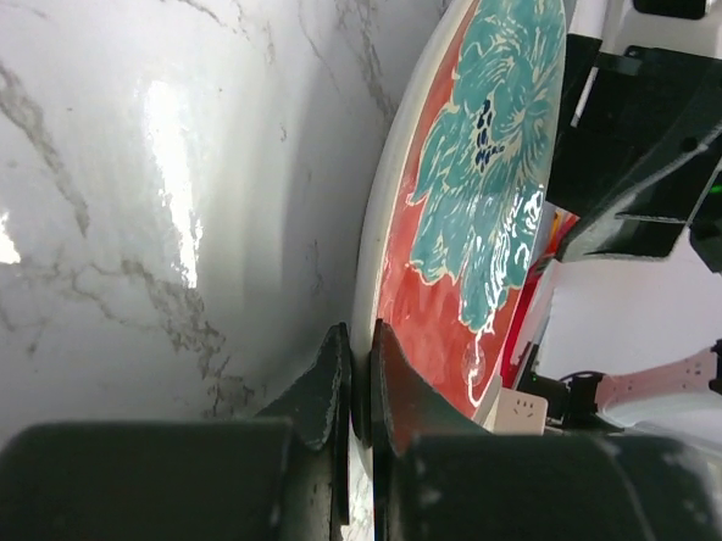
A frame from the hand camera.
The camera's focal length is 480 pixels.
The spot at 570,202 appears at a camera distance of 12 inches.
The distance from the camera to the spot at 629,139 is 11 inches.
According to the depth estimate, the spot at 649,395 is 24 inches from the camera.
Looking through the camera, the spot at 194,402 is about 4 inches away.
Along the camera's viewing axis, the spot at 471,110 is 8 inches out.
